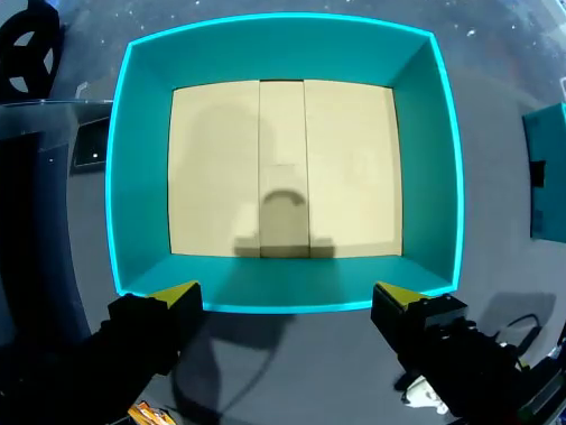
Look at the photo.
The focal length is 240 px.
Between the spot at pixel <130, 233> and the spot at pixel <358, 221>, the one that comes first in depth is the spot at pixel <130, 233>.
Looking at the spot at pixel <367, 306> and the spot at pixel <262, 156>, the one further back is the spot at pixel <262, 156>.
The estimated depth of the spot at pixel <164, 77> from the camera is 28.1 centimetres.
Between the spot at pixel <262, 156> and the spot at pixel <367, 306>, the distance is 23.5 centimetres.
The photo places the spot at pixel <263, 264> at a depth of 30.9 centimetres.
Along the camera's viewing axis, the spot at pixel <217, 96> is 32.1 centimetres out.
